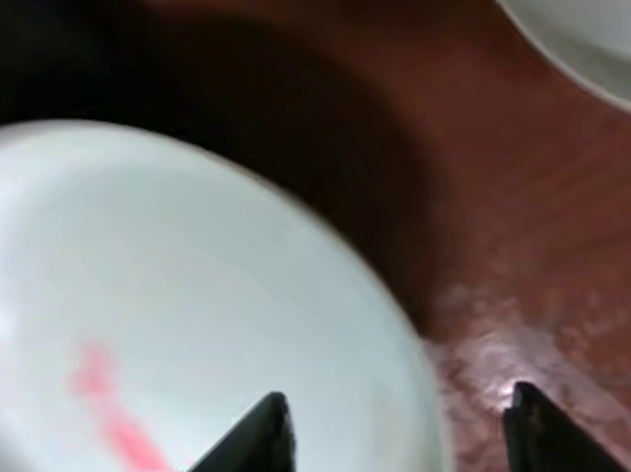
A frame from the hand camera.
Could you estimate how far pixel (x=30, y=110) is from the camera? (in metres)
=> 0.171
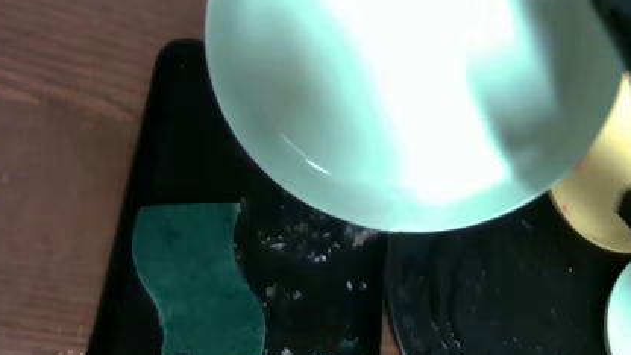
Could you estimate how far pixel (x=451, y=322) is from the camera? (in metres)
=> 0.398
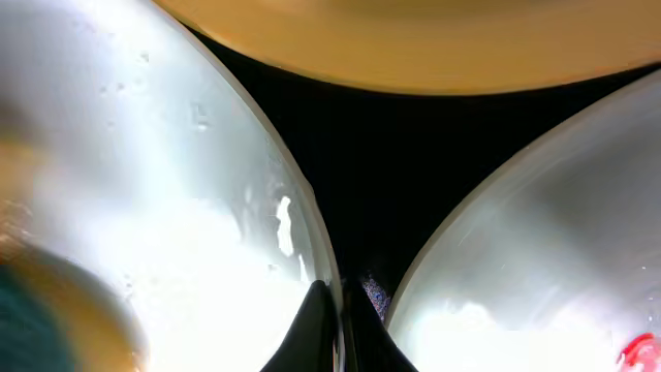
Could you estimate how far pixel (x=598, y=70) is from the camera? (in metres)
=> 0.077
